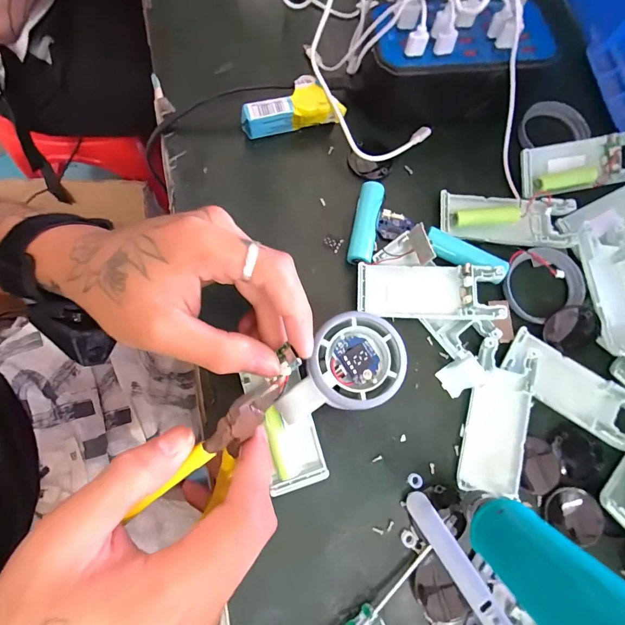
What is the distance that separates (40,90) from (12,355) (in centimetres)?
41.1

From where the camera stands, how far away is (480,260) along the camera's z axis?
0.927 ft

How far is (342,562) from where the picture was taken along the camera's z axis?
24.1 centimetres

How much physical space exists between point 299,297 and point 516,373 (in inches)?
6.85

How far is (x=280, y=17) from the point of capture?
362 millimetres

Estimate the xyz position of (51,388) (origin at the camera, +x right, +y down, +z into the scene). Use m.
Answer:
(-0.273, 0.079, 0.391)

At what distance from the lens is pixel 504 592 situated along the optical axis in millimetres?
240

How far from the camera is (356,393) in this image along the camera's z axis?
0.22 metres

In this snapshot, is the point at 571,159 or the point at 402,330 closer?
the point at 402,330

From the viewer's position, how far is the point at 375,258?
0.29 metres

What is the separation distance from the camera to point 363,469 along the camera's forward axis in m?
0.26

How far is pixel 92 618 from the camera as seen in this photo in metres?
0.14

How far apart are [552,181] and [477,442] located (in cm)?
21.8

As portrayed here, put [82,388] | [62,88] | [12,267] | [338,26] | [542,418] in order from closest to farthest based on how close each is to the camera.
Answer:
1. [12,267]
2. [542,418]
3. [338,26]
4. [82,388]
5. [62,88]

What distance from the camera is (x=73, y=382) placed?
1.330ft

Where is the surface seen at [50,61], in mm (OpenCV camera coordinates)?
(-368, -353, 525)

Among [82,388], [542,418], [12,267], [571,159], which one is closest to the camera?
[12,267]

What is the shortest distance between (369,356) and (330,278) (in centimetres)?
8.8

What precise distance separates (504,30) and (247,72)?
8.25 inches

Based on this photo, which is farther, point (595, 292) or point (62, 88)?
point (62, 88)

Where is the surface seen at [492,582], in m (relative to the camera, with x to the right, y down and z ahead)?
(0.116, 0.174, 0.241)

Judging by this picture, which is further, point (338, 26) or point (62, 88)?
point (62, 88)

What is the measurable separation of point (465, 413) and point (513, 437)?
0.112 ft
